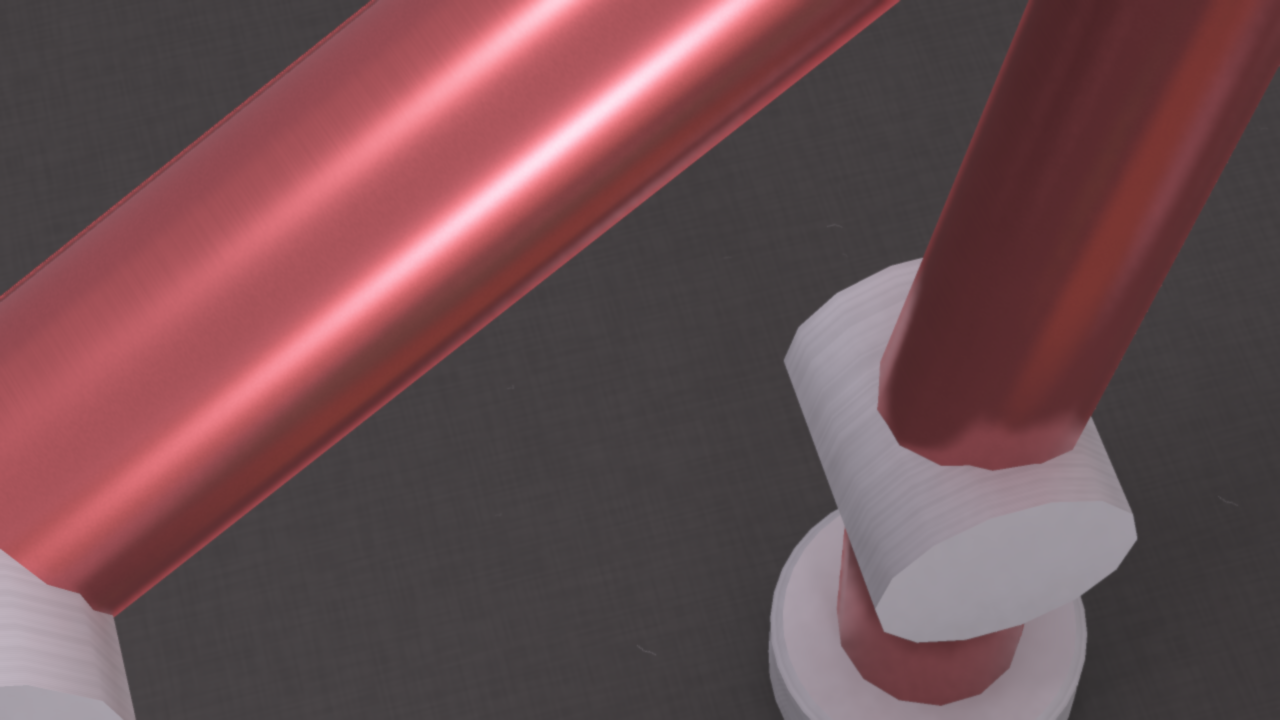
Q1. camera to point 1192,583 distance pls
I need it in mm. Roughly is fine.
A1. 1007 millimetres

Q2. Is point 275,613 in front of point 287,143, as seen from the camera? (Y/N)
A2. N

Q3. What depth does the camera see point 1279,526 at? I need it in mm. Roughly is fine.
A3. 1017 millimetres

Q4. quick q: point 1065,566 farther from cam than point 337,335? (Y/N)
A4. Y

Q5. Point 337,335 from point 829,526, distance? I need it in mm. Roughly is fine.
A5. 472 millimetres

Q6. What's the camera's distance to point 829,526? I need it in mm. Roughly is fine.
A6. 981 millimetres

Q7. Distance from point 1065,566 to point 1192,583? I need it in mm. Roughly is fine.
A7. 174 millimetres

